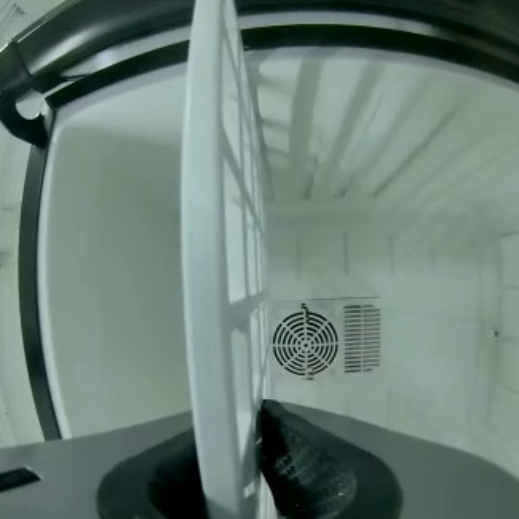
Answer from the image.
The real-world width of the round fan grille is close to 8 cm.
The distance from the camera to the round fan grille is 29 cm.
